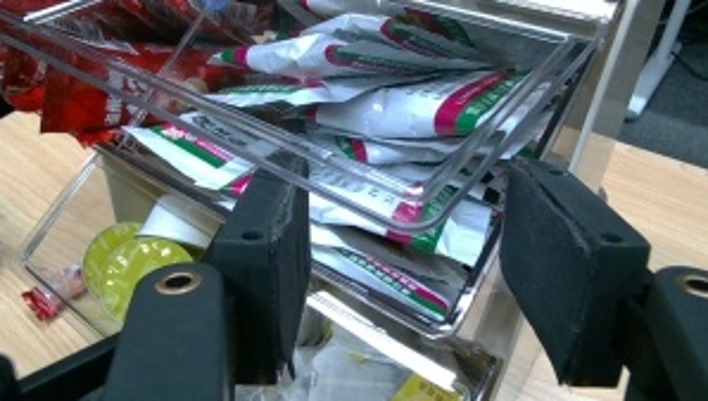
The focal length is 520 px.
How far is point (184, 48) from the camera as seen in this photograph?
183 mm

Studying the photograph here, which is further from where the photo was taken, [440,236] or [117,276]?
[117,276]

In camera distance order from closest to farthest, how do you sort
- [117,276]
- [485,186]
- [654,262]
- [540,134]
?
1. [540,134]
2. [485,186]
3. [117,276]
4. [654,262]

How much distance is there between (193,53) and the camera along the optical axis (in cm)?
18.9

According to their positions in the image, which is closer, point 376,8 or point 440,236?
point 440,236

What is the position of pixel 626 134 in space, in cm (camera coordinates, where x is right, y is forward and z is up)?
(77.1, 143.6, 18.9)

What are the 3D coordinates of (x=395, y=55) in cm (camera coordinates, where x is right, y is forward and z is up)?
(1.3, 15.8, 4.5)

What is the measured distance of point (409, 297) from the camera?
0.431ft

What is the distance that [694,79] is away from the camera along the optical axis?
1597 millimetres

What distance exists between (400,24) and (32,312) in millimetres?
357

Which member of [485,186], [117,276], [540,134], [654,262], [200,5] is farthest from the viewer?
[654,262]

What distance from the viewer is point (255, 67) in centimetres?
17.8

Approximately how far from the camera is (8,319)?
0.38 metres

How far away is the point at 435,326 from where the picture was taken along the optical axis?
126 mm

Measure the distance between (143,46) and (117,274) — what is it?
150 mm

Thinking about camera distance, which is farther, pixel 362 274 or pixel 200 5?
pixel 200 5

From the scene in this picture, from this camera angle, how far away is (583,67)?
127 millimetres

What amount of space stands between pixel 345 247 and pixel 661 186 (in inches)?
14.74

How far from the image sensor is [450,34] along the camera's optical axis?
165mm

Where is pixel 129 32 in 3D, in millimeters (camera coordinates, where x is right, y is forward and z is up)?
(-88, 201, 66)

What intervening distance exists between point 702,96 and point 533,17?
5.725 ft

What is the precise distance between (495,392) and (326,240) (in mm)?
108

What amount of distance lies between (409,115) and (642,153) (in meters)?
0.37
